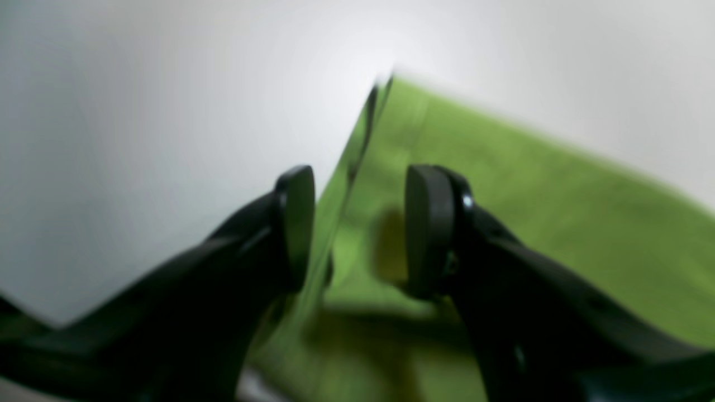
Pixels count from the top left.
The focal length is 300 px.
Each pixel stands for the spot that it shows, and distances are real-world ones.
1. Please determine how far apart the spot at 660,291 and the spot at 485,84 are.
13.7 cm
2. Please determine how far apart the spot at 593,161 and the spot at 119,224 are.
23.0 cm
3. Please determine how far apart the spot at 672,74 and the spot at 435,215 are.
20.2 cm
4. Say whether the spot at 485,84 is located less than 9.5 cm from the camera that shot this.
no
5. what is distance of the spot at 53,153 to the camera
13.6 cm
